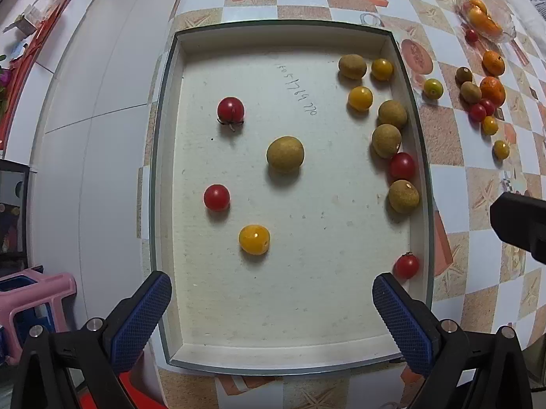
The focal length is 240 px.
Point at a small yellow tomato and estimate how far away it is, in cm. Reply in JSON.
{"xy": [253, 237], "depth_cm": 16.9}
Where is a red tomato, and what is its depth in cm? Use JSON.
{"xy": [217, 195], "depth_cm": 17.2}
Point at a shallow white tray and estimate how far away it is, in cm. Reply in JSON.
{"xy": [295, 308], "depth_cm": 18.1}
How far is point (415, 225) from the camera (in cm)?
17.5
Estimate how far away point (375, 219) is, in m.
0.185
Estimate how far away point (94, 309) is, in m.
0.766
